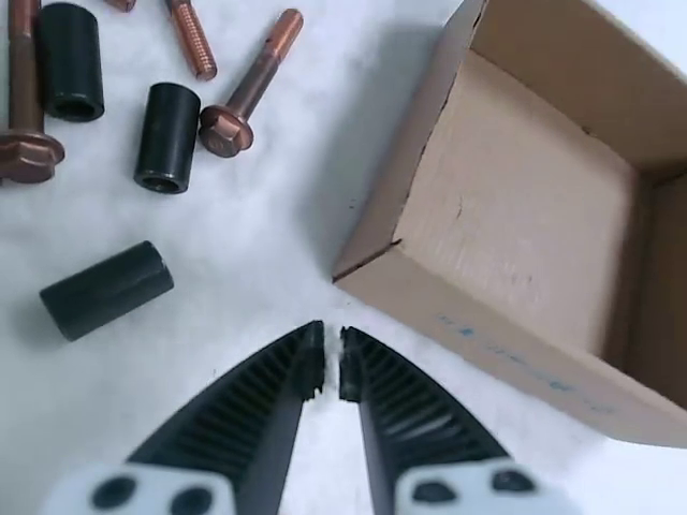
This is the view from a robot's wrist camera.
Which is farther from the spot the photo was taken from, the lone sleeve at x=108, y=291 or the bolt at x=252, y=81? Answer in a sentence.
Between the bolt at x=252, y=81 and the lone sleeve at x=108, y=291, the one that lies farther from the camera is the bolt.
What would you say the width of the lone sleeve at x=108, y=291 is? Answer in a sentence.
The breadth of the lone sleeve at x=108, y=291 is about 1.7 centimetres.
